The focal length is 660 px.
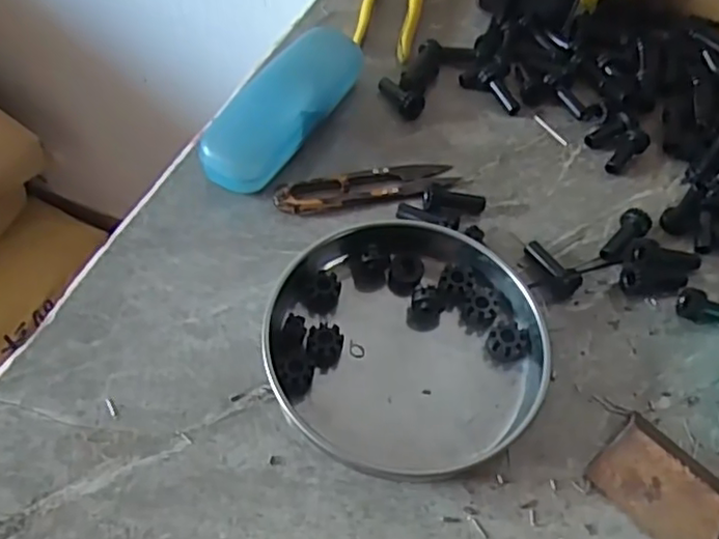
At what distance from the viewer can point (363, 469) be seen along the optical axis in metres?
0.31

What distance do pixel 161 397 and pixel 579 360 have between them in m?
0.22

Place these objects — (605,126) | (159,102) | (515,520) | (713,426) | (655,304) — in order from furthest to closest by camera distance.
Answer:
(159,102), (605,126), (655,304), (713,426), (515,520)

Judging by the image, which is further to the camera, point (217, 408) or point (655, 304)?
point (655, 304)

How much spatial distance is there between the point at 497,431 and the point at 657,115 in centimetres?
28.8

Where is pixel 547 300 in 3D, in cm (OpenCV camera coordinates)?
(11.0, 1.8, 38.5)

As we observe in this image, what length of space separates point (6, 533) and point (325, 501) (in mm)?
138

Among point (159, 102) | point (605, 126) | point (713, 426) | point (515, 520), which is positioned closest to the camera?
point (515, 520)

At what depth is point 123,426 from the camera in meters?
0.32

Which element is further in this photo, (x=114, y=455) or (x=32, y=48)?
(x=32, y=48)

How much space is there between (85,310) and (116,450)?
0.08 metres

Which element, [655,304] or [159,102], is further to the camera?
[159,102]

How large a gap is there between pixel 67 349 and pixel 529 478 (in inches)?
9.49

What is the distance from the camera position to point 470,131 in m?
0.46

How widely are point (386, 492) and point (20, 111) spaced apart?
1.03 metres

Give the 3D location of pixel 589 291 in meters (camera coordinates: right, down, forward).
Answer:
(0.136, 0.013, 0.389)

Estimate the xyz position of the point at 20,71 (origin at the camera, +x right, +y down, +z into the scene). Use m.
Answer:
(-0.542, -0.318, 1.053)

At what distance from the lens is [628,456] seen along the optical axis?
30.9cm

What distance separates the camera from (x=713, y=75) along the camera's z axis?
50.2cm

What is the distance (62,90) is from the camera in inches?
42.42

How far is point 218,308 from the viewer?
0.36 meters

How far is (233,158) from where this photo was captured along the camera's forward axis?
15.54 inches

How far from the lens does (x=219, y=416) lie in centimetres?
32.4
